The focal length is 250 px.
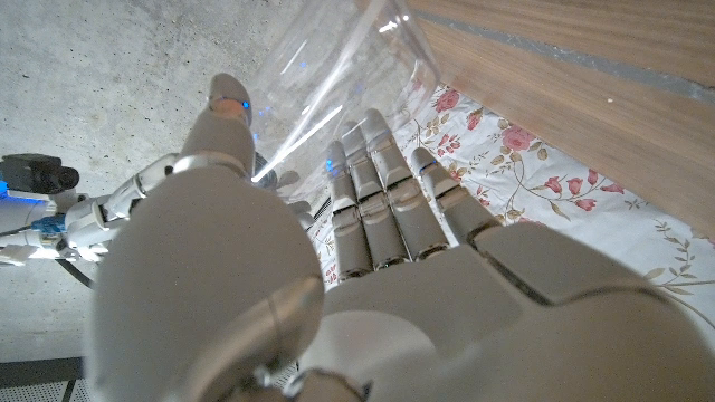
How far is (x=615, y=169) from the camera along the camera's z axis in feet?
1.066

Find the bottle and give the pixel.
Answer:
(334, 91)

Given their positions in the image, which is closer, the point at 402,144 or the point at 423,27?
the point at 423,27

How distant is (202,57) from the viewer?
1.820 ft

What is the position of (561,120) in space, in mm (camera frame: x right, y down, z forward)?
(272, -105, 322)

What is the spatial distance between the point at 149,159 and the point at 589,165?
0.913 m

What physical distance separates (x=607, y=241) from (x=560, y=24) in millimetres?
316

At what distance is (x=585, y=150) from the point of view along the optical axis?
13.38 inches

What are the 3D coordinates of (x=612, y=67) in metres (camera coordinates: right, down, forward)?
(0.202, -0.100, 0.192)

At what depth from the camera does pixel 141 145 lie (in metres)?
0.608

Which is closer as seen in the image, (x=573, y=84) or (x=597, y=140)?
(x=573, y=84)

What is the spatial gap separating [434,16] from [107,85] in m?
0.653

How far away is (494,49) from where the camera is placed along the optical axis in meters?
0.306

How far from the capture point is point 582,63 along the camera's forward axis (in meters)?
0.212

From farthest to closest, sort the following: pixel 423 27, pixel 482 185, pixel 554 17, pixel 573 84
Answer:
pixel 482 185, pixel 423 27, pixel 573 84, pixel 554 17

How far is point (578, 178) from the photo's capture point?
15.74 inches

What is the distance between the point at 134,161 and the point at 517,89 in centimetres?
82.5

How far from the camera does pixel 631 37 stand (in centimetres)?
16.1
